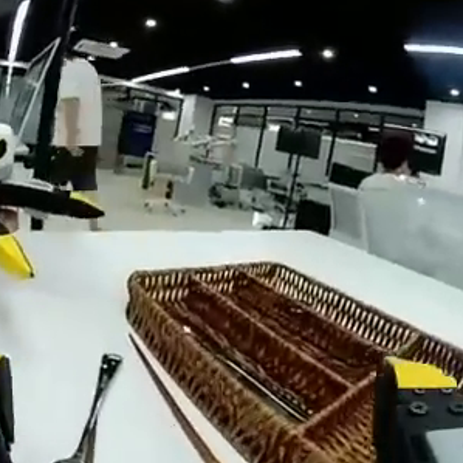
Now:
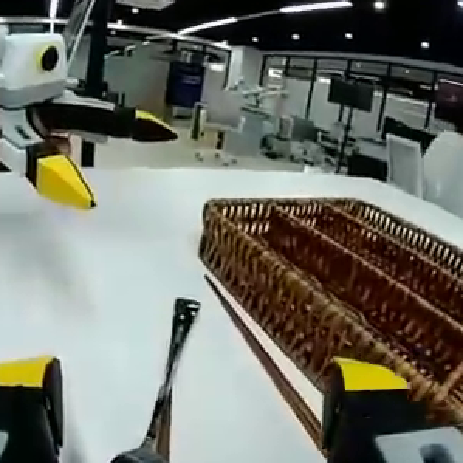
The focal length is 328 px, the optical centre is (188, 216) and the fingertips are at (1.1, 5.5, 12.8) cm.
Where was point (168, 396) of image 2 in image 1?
[93, 426]
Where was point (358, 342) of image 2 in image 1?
[233, 392]
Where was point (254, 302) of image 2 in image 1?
[165, 357]
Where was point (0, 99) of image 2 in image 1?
out of view
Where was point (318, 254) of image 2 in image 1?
[225, 317]
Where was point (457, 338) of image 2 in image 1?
[336, 386]
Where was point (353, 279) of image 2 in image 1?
[252, 338]
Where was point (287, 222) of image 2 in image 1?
[200, 289]
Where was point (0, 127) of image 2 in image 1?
out of view
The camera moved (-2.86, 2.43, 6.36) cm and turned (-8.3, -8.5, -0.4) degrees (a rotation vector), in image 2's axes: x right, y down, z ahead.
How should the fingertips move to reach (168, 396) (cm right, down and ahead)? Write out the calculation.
In image 1: (93, 426)
Lens distortion: too large to triangulate
Depth ~ 15.8 cm
Right of the camera ~ -1.1 cm
Down from the camera ~ 9.8 cm
From the fingertips = (right, down, depth) - fingertips = (-1.1, 9.8, 15.8) - (1.1, 5.5, 12.8) = (-2.2, 4.3, 3.0) cm
Between the fingers? no
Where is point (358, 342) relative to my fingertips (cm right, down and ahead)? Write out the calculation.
In image 1: (233, 392)
Lens distortion: too large to triangulate
Depth ~ 14.6 cm
Right of the camera ~ 8.9 cm
Down from the camera ~ 6.7 cm
From the fingertips = (right, down, depth) - fingertips = (8.9, 6.7, 14.6) - (1.1, 5.5, 12.8) = (7.8, 1.2, 1.8) cm
Between the fingers? no
